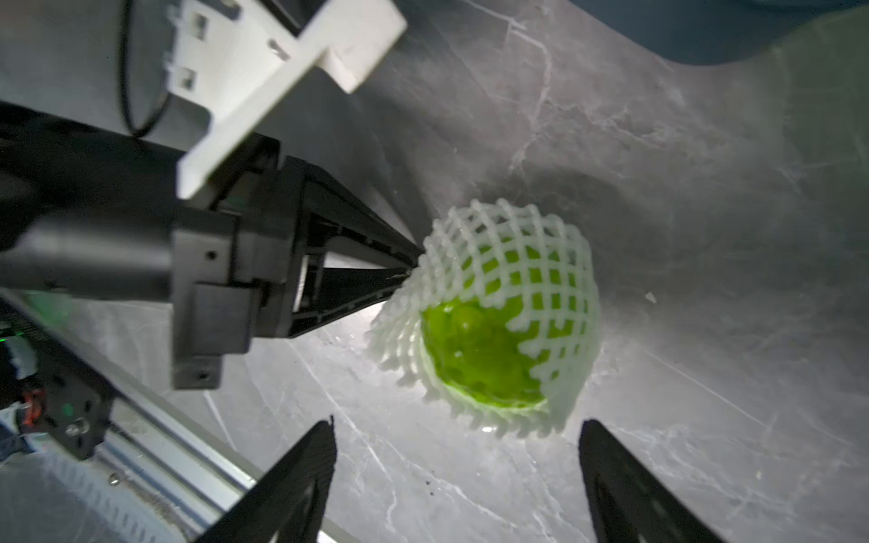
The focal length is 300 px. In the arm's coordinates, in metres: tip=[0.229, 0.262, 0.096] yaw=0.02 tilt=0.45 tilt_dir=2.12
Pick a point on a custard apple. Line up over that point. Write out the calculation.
Custard apple: at (474, 351)
Going straight down, the gripper lands at: (485, 343)
Error right in the picture ~ 0.004 m
Error up in the picture ~ 0.020 m (measured in the arm's xy plane; from this camera angle, the point appears below the landing spot)
Picture right, in the arm's axes = (cos(yaw), sin(yaw)) = (cos(0.02), sin(0.02)) = (1.000, 0.020)
Picture up, in the arm's axes = (-sin(yaw), cos(yaw)) = (-0.020, 1.000)
Move = error right * picture right + error up * picture up = 0.004 * (1.000, 0.020) + 0.020 * (-0.020, 1.000) = (0.004, 0.020) m
Goal = tip + move = (0.229, 0.262) + (0.004, 0.020) = (0.233, 0.282) m
Length of the move = sqrt(0.004**2 + 0.020**2) = 0.02040 m
Lined up before moving (within 0.02 m)? 0.02040 >= 0.02, so no
